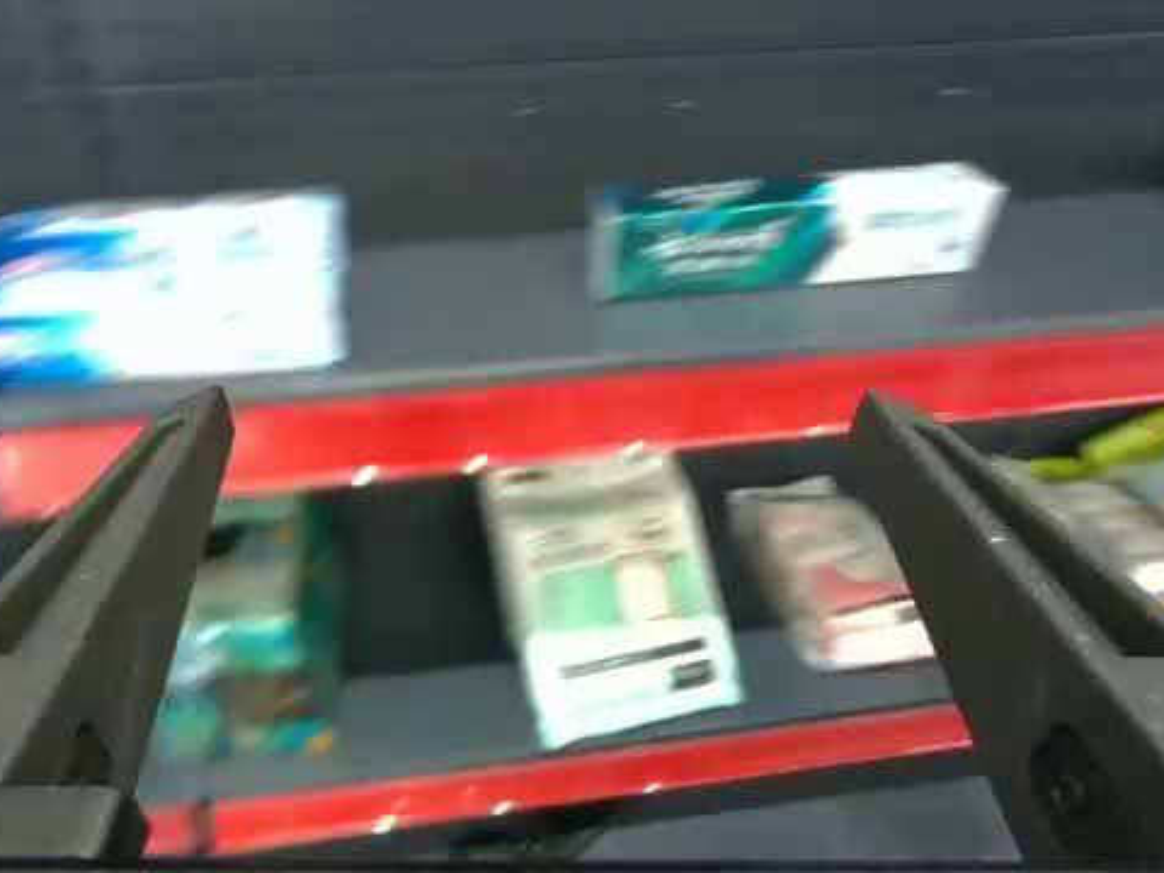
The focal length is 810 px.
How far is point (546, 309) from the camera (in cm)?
42.1
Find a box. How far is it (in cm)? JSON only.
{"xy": [774, 231], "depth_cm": 41.3}
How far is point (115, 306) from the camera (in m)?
0.364
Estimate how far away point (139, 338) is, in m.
0.372
